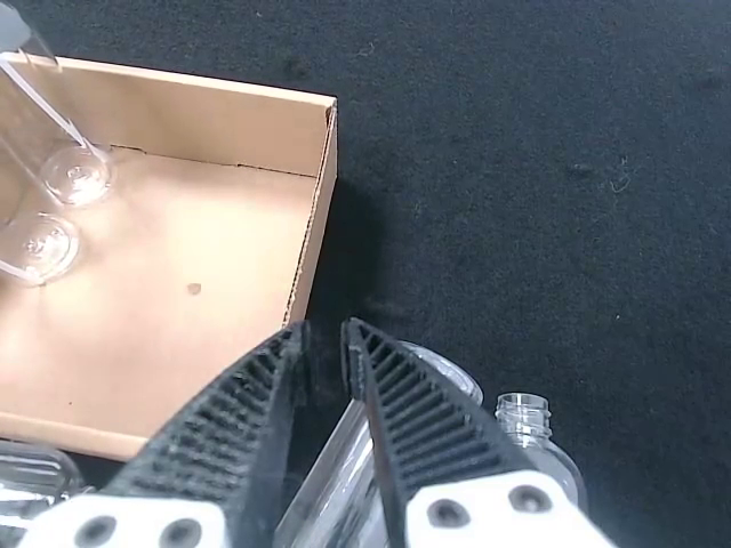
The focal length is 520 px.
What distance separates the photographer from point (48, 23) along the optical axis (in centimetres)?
30.6

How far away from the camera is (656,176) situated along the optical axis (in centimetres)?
26.1

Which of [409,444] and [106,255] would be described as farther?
[106,255]

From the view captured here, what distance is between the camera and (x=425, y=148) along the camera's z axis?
0.27 meters

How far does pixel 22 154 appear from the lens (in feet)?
0.78

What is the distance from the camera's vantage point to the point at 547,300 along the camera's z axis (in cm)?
23.1

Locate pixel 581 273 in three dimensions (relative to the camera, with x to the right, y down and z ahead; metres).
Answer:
(0.102, 0.003, 0.237)

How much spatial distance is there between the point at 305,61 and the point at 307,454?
0.692 feet

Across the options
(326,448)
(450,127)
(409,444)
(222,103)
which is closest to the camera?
(409,444)

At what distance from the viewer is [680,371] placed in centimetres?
21.7

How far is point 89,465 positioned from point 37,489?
0.03 m

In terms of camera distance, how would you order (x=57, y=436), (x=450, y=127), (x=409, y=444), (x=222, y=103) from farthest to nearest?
1. (x=450, y=127)
2. (x=222, y=103)
3. (x=57, y=436)
4. (x=409, y=444)

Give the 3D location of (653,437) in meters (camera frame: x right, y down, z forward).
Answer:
(0.116, 0.068, 0.205)

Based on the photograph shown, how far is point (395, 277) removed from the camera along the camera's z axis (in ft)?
0.77

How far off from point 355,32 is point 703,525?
0.29 metres

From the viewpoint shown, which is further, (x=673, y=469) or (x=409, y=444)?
(x=673, y=469)

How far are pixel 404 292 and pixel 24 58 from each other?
0.18 meters

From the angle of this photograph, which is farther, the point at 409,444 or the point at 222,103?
the point at 222,103

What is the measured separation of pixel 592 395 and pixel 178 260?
18.7cm

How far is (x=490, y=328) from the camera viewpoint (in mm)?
225

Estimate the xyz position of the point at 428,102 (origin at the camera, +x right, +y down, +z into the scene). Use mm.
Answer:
(38, -89, 281)

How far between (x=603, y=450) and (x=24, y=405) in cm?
22.9

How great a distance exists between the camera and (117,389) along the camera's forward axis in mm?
209
